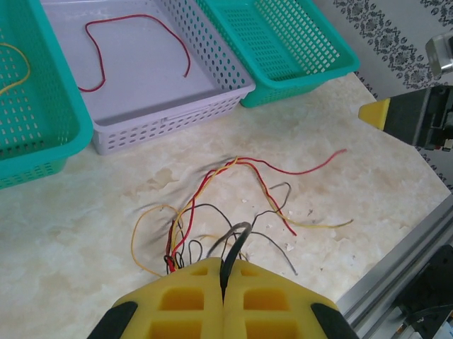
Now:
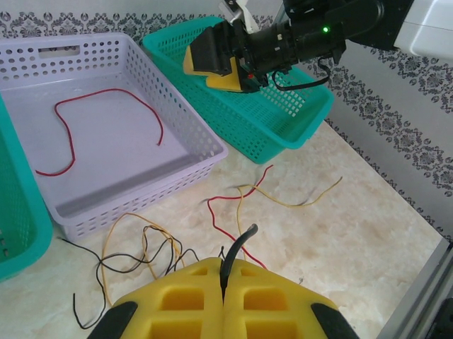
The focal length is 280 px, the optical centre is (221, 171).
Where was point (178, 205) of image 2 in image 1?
[201, 131]
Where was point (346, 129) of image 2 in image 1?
[372, 81]
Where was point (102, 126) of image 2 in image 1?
[131, 50]
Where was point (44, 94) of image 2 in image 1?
[74, 11]
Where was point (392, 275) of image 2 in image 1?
[396, 219]
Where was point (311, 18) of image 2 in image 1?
out of view
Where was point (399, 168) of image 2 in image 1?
hidden
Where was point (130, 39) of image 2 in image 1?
out of view
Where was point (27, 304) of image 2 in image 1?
[67, 198]
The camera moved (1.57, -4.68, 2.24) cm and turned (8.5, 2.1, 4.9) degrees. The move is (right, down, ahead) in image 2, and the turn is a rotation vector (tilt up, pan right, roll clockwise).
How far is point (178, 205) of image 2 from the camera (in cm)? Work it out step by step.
In image 1: (201, 131)
Lens distortion: small
With the camera's turn undone = (201, 131) rotated by (-8.5, -2.1, -4.9) degrees = (189, 175)
Shift in y = 175 - 205 = -30 px
Pixels from centre = 175 - 171 = 4 px
Depth = (focal length * move down - pixels from centre * move ahead) / shift = (280 * (-4.68) - 4 * 2.24) / (-30) = (-1310.4 - 8.96) / (-30) = -1319.36 / (-30) = 44.0 cm
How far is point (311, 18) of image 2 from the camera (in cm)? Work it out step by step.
In image 1: out of view, so can't triangulate
Depth by eye ≈ 32.8 cm
